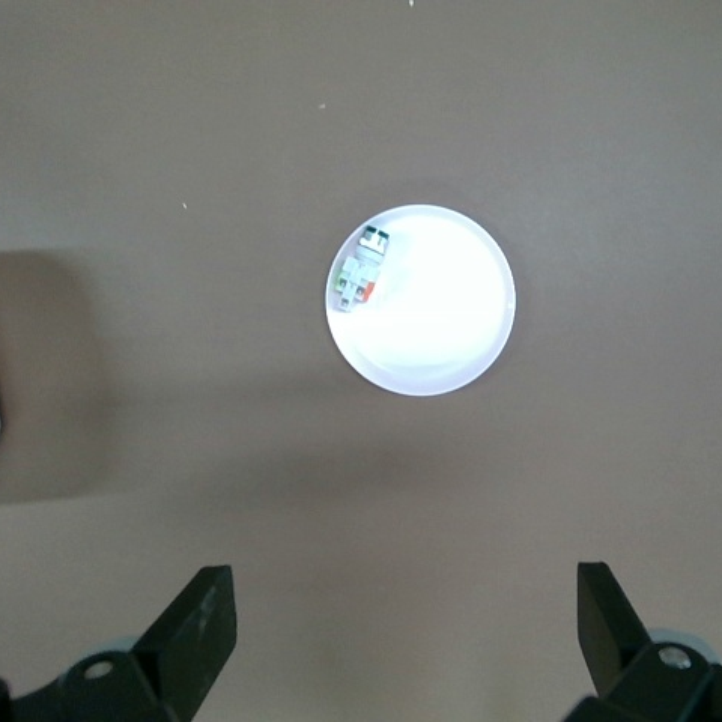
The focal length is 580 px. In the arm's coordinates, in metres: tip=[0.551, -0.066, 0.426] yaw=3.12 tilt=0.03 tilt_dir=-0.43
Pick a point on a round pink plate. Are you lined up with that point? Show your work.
Round pink plate: pixel (441, 324)
Where the gripper would land: (442, 379)
Error right in the image: about 0.000 m
Error up in the image: about 0.055 m
Image right, in the arm's axes = (cos(yaw), sin(yaw)) = (cos(3.12), sin(3.12)) = (-1.000, 0.022)
Image up, in the arm's axes = (-sin(yaw), cos(yaw)) = (-0.022, -1.000)
Move = error right * image right + error up * image up = 0.000 * (-1.000, 0.022) + 0.055 * (-0.022, -1.000) = (-0.001, -0.055) m
New position = tip + move = (0.551, -0.066) + (-0.001, -0.055) = (0.550, -0.121) m
Length of the move = sqrt((-0.001)^2 + (-0.055)^2) = 0.055 m
Lined up (within 0.02 m)? 0.055 >= 0.02, so no
